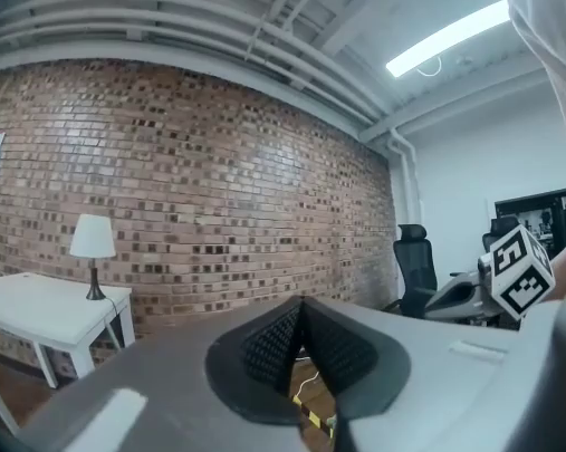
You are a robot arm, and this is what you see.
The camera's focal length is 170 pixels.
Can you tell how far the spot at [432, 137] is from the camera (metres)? roughly 1.65 metres
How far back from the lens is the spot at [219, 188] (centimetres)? roughly 109 centimetres
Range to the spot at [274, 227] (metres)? roughly 1.28 metres
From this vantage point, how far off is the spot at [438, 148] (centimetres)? roughly 161 centimetres
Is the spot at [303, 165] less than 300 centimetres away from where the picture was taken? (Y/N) Y
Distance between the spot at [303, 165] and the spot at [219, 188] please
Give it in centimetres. roughly 77 centimetres
